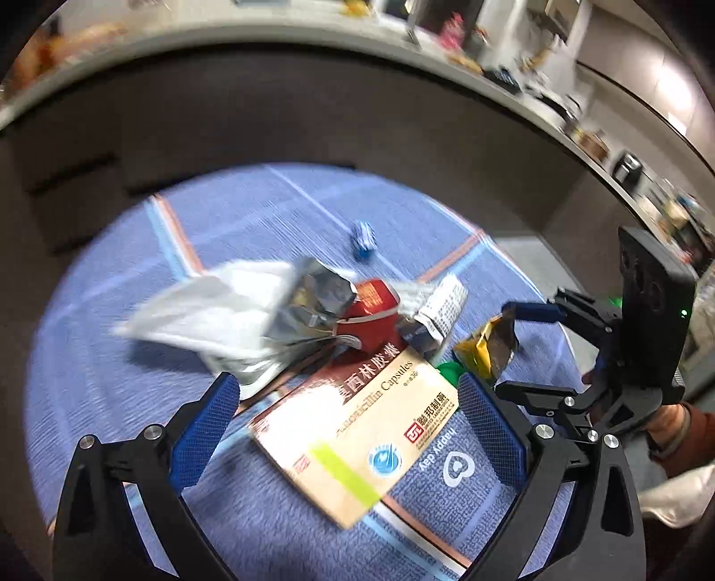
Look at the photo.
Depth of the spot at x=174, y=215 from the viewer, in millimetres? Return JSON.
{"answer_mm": 239}
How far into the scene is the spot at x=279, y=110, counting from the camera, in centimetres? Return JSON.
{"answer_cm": 53.4}
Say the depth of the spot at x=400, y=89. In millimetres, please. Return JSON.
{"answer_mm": 583}
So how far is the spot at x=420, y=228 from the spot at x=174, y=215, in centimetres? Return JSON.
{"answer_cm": 28.4}
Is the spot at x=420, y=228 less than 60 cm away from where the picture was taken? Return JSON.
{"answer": true}
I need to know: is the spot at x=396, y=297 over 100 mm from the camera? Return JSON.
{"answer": true}
